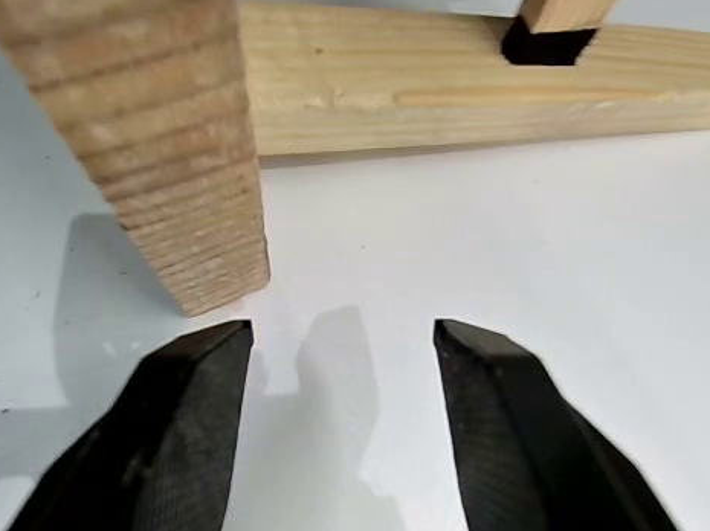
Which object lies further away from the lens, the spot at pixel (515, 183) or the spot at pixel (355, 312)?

spot at pixel (515, 183)

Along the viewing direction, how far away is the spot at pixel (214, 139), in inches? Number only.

3.0

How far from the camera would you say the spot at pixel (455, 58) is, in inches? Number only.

6.0

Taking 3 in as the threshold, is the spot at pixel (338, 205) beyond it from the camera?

Yes.

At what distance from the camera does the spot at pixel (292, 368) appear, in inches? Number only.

5.1

